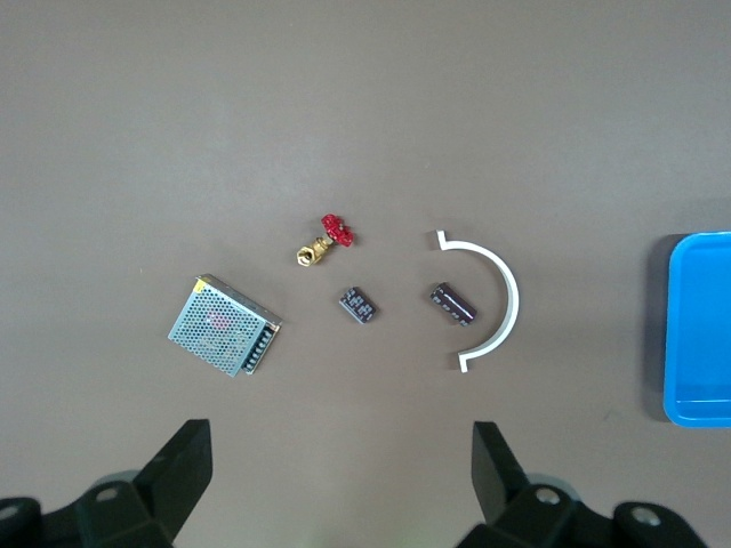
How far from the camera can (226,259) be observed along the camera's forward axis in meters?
0.632

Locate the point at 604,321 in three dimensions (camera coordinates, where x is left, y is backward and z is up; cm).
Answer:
(-32.7, -61.1, -5.9)

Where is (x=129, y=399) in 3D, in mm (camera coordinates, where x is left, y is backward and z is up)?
(367, -674, -184)

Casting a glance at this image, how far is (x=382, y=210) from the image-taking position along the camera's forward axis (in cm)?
60.9

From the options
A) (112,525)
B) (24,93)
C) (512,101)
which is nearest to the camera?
(112,525)

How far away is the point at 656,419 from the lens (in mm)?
627

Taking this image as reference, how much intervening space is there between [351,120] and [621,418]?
567 millimetres

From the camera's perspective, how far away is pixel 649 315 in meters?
0.606

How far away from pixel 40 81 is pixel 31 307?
326mm

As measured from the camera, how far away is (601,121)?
0.574m

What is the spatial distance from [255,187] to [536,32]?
1.383 feet

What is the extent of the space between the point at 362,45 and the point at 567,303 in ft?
1.458

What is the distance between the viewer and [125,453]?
68.8 centimetres

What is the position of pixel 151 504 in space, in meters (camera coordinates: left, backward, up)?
(0.056, -0.113, -0.058)

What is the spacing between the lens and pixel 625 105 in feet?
1.868

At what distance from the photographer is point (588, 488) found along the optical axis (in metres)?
0.648

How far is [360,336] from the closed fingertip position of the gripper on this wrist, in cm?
47.3

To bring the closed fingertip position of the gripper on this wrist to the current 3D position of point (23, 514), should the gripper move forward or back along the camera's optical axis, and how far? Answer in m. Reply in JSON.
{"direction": "back", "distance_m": 0.068}

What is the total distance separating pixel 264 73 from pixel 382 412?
1.650ft

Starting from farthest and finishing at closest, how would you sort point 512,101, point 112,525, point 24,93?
point 24,93
point 512,101
point 112,525

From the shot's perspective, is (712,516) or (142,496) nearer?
(142,496)

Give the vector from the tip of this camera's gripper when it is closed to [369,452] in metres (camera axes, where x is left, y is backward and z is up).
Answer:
(-0.011, -0.498, -0.198)

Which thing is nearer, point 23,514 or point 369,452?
point 23,514

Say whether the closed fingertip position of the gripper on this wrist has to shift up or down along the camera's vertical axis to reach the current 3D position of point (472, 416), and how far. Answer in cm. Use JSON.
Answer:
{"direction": "down", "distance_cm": 13.8}

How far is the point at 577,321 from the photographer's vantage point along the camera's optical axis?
24.16 inches

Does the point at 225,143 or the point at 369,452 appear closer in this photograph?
the point at 225,143

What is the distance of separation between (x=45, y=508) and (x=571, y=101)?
1001 mm
